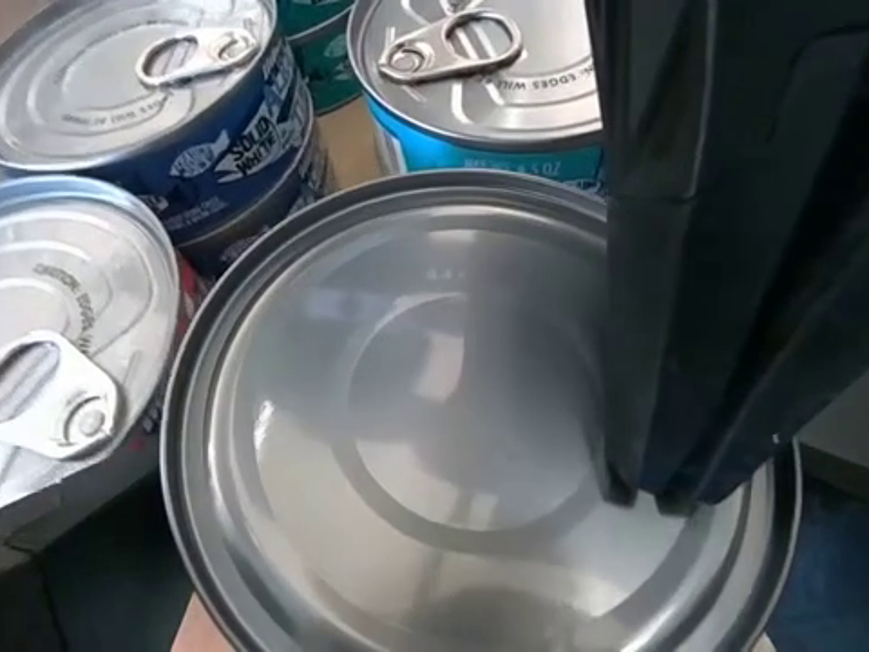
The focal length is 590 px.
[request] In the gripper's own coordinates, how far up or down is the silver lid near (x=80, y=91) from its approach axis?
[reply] 0.062 metres up
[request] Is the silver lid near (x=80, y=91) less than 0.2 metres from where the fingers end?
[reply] yep
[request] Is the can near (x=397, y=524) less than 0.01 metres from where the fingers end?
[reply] nope
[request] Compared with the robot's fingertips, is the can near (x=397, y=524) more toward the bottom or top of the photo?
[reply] bottom
